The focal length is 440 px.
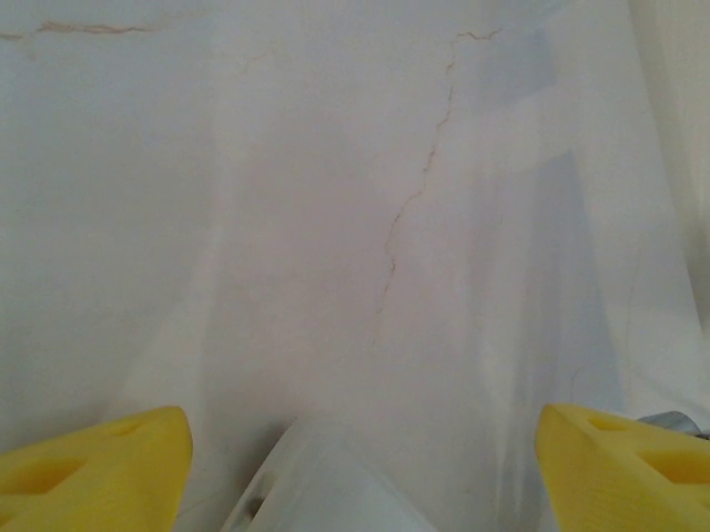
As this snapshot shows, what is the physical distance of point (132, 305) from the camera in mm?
103

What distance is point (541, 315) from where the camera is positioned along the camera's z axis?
0.817ft

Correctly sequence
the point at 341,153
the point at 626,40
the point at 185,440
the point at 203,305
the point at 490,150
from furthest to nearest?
1. the point at 626,40
2. the point at 490,150
3. the point at 341,153
4. the point at 203,305
5. the point at 185,440

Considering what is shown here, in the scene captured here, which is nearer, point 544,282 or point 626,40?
point 544,282

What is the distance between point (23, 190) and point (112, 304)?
0.099 feet

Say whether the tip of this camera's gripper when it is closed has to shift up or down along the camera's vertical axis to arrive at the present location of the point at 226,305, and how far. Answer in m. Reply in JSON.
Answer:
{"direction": "up", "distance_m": 0.024}

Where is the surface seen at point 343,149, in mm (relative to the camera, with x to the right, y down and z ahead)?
(-5, -43, 161)

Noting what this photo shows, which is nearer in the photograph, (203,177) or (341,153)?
(203,177)

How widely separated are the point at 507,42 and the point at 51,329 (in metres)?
0.30

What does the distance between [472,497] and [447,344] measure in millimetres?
63

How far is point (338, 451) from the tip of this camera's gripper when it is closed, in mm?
24

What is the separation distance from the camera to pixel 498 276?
223 millimetres

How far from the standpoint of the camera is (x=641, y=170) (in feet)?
1.58

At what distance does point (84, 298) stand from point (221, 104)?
0.07m

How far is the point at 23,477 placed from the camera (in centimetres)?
6.8

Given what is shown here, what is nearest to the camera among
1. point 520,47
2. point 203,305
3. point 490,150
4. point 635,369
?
point 203,305

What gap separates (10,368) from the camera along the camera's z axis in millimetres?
86

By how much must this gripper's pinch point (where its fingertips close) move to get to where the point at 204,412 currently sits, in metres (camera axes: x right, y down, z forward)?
(-0.040, 0.003, 0.017)

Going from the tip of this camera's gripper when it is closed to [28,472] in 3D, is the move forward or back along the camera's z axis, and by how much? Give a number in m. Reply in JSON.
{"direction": "back", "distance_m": 0.024}

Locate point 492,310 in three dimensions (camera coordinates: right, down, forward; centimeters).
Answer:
(6.7, 2.2, 21.3)

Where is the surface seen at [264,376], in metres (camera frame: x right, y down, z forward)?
(-0.026, 0.031, 0.123)

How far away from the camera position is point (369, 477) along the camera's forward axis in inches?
4.57

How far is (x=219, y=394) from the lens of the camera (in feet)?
0.37

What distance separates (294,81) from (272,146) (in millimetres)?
29

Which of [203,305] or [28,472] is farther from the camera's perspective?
[203,305]

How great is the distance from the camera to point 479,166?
0.23 metres

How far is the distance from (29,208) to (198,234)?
1.46 inches
